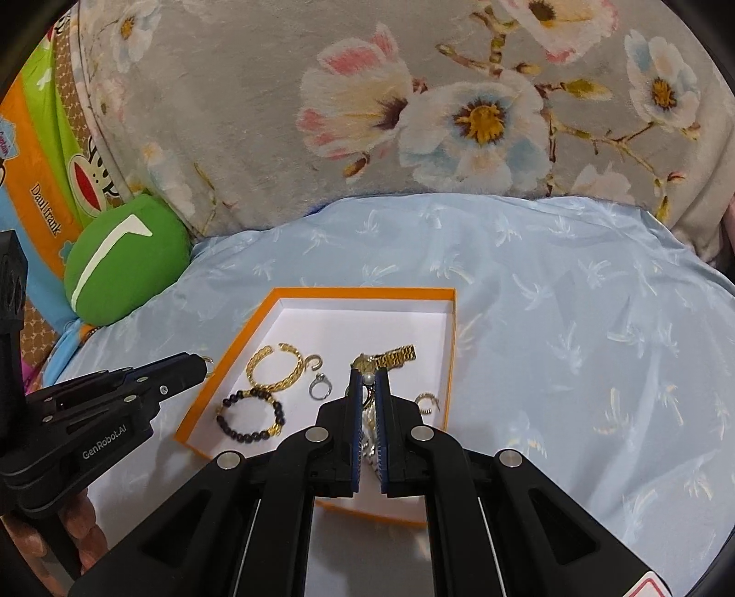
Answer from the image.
camera depth of the surface at x=392, y=464 - 6.8 centimeters
the surface at x=239, y=243 camera distance - 47.3 centimeters
distance from camera to the surface at x=592, y=303 - 22.5 centimeters
